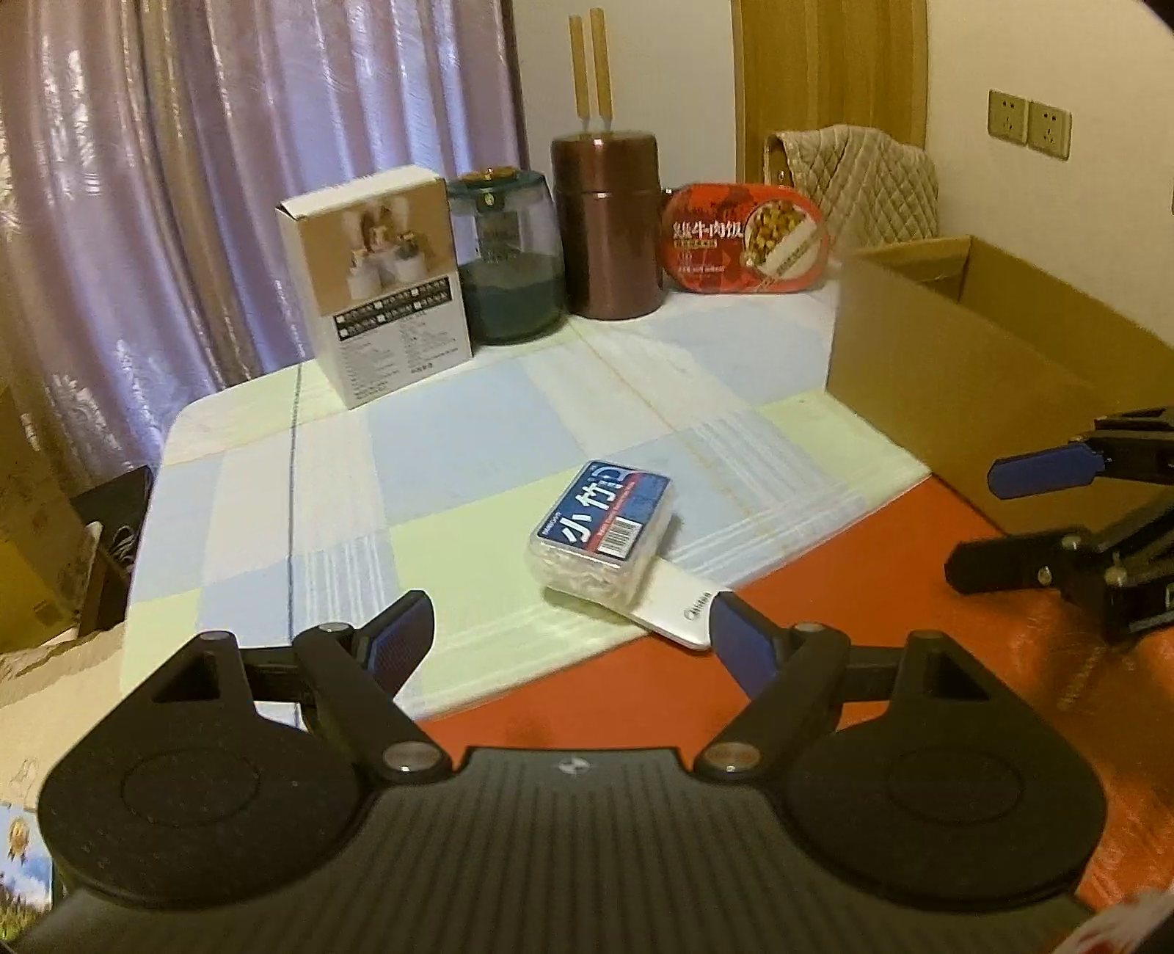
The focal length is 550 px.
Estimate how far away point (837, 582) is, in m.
0.286
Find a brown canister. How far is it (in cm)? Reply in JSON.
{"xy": [605, 173], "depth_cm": 47.2}
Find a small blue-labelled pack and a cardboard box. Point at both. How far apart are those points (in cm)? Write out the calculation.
Small blue-labelled pack: at (596, 541), depth ≈ 26.4 cm
Cardboard box: at (368, 246), depth ≈ 39.6 cm
Difference in the image plane ≈ 27.7 cm
Depth difference = 39.6 - 26.4 = 13.2 cm
Total distance = √(difference in the image plane² + depth difference²) = √(27.7² + 13.2²) = 30.7 cm
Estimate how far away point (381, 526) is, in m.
0.347
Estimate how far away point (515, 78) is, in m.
1.092
